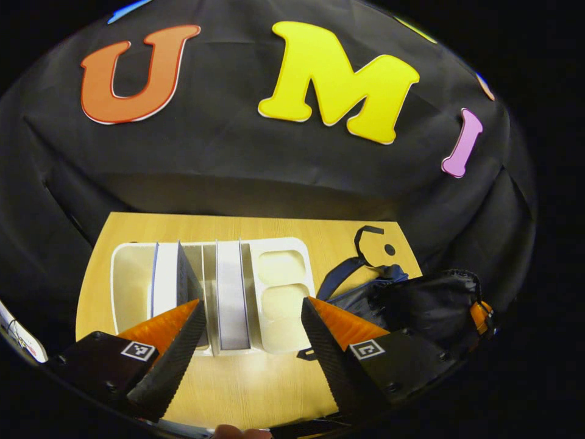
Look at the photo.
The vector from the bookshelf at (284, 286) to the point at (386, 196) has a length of 46.8 centimeters.
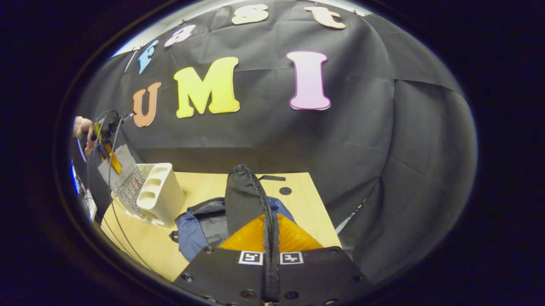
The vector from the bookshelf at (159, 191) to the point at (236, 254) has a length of 46.7 centimeters.
